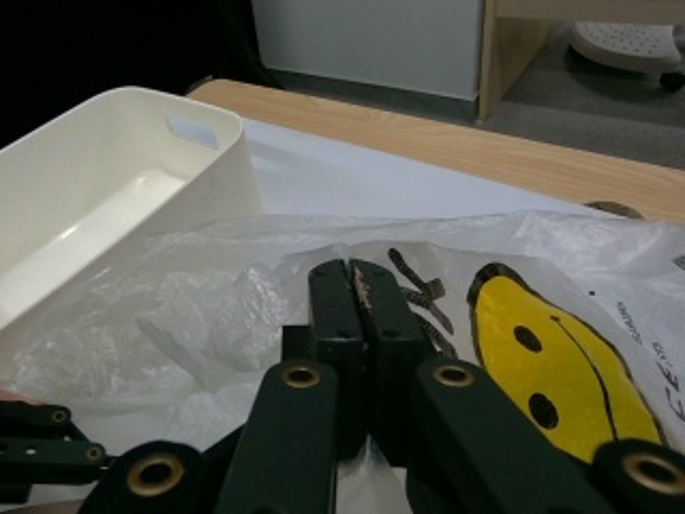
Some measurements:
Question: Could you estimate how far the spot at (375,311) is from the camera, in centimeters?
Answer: around 8.5 cm

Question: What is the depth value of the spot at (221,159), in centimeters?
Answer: around 31.2 cm

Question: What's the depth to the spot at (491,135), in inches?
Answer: around 18.7 in

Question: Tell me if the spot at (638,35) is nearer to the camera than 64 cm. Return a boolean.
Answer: false

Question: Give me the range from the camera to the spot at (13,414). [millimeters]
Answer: around 173 mm

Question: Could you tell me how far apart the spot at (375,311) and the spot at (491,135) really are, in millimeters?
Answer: around 434 mm

